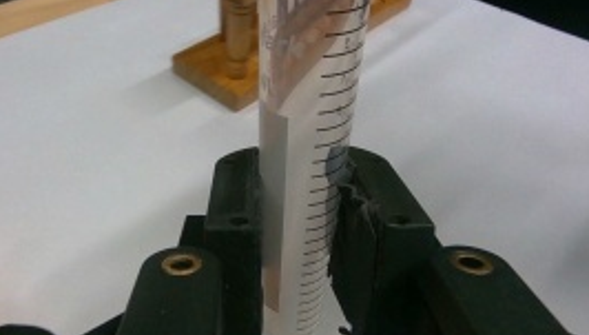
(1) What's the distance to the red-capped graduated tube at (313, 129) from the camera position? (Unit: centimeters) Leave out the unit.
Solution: 8.0
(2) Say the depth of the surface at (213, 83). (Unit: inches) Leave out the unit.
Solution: 13.0
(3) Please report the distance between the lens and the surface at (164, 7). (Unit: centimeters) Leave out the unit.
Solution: 42.7
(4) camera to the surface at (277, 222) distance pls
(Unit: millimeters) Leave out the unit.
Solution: 93
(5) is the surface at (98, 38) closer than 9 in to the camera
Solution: no
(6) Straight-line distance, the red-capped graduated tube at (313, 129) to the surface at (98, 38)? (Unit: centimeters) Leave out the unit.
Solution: 35.4
